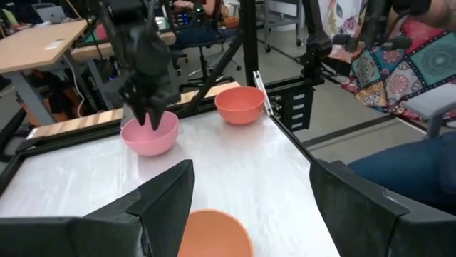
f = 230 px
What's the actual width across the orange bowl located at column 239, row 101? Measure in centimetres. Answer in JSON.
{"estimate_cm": 15.1}
